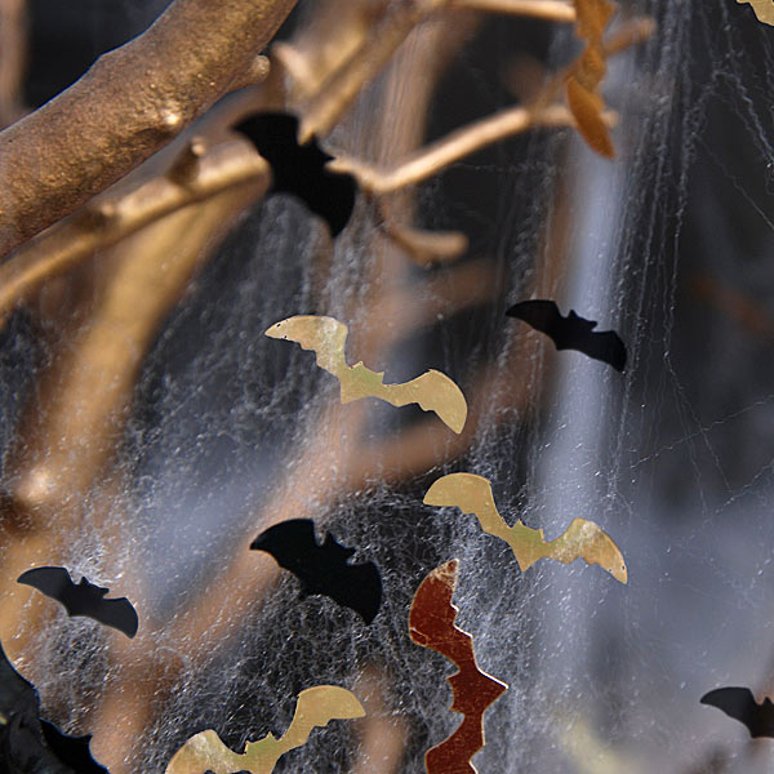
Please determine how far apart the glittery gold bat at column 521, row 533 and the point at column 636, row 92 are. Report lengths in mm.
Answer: About 70 mm
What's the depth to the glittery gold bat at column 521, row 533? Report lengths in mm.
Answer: About 213 mm
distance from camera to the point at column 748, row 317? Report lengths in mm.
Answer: About 225 mm
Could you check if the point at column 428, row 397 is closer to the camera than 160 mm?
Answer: No
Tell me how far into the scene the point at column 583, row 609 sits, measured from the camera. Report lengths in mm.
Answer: About 218 mm
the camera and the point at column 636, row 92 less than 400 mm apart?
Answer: Yes
